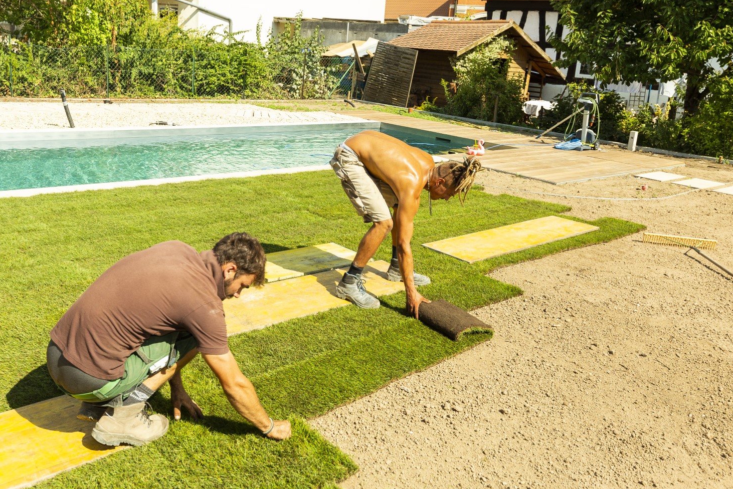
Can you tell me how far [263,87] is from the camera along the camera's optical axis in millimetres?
21218

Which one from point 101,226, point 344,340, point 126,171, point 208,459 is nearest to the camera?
point 208,459

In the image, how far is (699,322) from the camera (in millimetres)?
5167

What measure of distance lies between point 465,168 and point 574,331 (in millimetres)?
1645

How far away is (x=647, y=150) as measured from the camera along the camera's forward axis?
14.8 m

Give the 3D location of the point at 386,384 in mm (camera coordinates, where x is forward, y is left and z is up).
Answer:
(3903, -132, -921)

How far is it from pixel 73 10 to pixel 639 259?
17822 millimetres

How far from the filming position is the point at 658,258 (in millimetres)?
6808

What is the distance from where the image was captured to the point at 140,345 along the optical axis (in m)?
2.76

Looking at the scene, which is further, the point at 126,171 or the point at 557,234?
the point at 126,171

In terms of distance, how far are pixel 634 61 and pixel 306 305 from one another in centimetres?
1287

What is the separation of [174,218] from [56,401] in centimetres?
375

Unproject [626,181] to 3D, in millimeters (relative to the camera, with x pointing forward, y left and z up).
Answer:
(10903, -4724, 1135)

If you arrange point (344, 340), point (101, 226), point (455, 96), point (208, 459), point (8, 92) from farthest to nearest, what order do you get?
1. point (455, 96)
2. point (8, 92)
3. point (101, 226)
4. point (344, 340)
5. point (208, 459)

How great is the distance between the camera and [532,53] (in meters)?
20.5

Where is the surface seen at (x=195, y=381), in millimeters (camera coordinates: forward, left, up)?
(3708, 1071, -856)

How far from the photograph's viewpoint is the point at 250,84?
20.8 m

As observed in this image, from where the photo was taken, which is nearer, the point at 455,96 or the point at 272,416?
the point at 272,416

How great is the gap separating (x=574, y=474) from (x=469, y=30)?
63.0 feet

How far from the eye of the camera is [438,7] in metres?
40.8

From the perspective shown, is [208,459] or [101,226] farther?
[101,226]

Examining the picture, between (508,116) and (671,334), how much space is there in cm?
1459

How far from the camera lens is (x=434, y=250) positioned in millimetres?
6471
